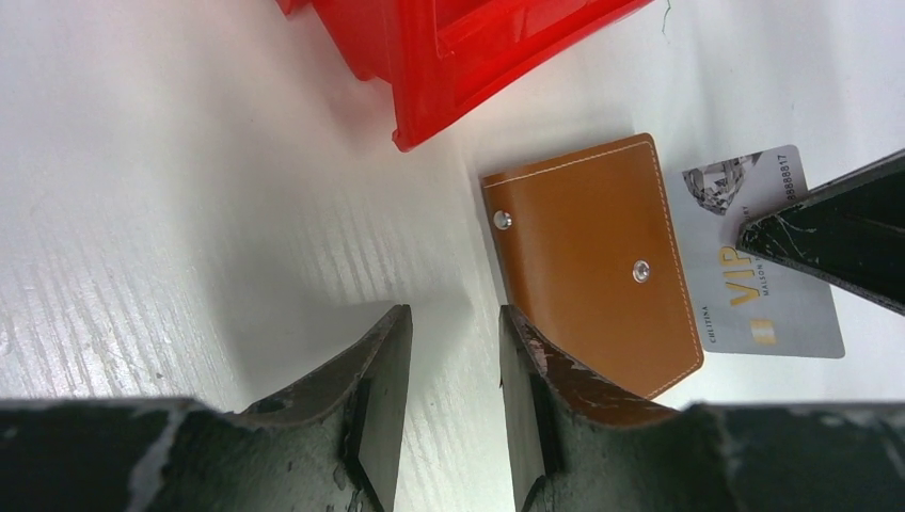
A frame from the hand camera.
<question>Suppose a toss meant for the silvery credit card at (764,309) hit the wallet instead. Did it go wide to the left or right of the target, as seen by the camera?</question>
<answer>left</answer>
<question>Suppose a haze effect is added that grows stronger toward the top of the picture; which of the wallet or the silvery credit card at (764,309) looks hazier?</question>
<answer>the wallet</answer>
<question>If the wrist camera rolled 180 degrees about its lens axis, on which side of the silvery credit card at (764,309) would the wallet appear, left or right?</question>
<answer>right</answer>
